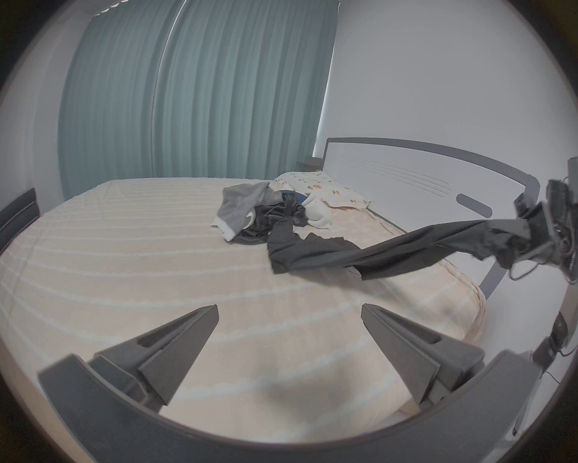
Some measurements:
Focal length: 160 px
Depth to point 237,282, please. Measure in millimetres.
The depth is 304 mm.
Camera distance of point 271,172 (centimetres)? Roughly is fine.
167 cm or so.
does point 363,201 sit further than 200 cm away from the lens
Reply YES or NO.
NO
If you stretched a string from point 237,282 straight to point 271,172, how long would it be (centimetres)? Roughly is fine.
Best guess: 156 cm.
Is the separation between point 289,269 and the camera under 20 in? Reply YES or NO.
YES
